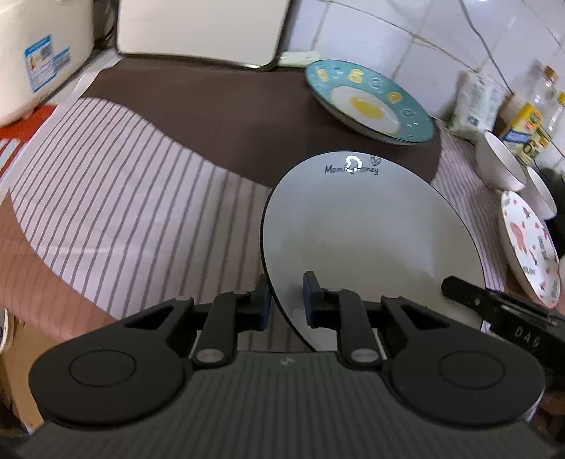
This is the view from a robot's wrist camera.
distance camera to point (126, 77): 27.4 cm
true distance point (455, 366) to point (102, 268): 20.5 cm
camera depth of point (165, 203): 19.7 cm
